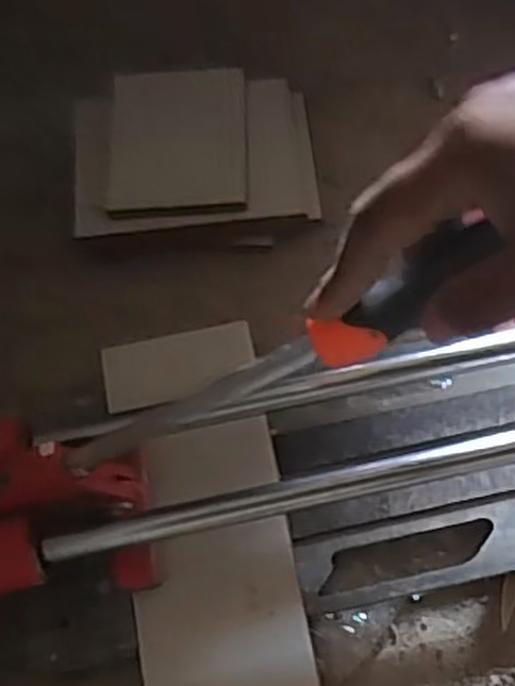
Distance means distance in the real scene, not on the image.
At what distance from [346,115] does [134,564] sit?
352 millimetres

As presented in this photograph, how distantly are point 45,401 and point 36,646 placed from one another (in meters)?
0.158

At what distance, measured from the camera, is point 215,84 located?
0.573 m

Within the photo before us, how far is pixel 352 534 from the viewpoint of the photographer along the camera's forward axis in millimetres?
429

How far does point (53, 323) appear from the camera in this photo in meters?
0.547

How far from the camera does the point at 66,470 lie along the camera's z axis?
1.252 feet

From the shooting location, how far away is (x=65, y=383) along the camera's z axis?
530mm

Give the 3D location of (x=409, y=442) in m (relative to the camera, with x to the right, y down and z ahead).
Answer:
(0.086, 0.056, 0.454)

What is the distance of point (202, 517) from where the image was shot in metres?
0.385

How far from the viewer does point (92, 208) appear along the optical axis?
0.533 meters

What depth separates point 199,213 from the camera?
529 mm

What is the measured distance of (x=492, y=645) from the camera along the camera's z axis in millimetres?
408

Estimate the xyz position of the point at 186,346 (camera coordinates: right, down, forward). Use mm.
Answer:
(-39, 5, 488)

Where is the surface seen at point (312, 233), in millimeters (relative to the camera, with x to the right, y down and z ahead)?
(39, -68, 565)

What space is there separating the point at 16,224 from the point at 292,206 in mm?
183
